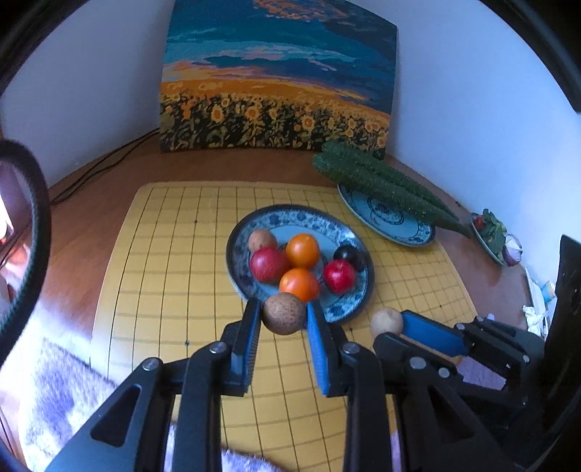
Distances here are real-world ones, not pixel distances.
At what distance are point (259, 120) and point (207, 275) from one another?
29.9 cm

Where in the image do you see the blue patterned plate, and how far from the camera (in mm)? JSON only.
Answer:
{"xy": [347, 310], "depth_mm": 187}

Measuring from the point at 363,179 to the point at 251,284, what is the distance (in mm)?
205

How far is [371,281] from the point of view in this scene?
0.207 meters

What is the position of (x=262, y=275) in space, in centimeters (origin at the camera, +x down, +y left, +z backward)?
(2.3, 1.5, -17.9)

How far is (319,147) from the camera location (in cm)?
41.4

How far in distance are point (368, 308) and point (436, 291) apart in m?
0.120

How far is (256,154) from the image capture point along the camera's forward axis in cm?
36.5

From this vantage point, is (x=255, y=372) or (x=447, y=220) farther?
(x=447, y=220)

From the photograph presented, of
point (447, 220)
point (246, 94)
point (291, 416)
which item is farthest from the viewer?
point (246, 94)

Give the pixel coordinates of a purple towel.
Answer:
[58, 396]

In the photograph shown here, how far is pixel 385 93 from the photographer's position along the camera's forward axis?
380mm

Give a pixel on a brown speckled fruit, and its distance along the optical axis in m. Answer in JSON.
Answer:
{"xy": [283, 313], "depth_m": 0.109}

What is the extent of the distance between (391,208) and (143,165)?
0.410 meters

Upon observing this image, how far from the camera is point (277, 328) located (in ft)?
0.360

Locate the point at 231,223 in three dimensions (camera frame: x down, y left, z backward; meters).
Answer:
(-0.027, 0.056, -0.243)

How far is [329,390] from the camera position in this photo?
2.52 inches

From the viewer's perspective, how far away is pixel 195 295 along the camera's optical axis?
180 millimetres

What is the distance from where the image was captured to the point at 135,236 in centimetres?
20.5
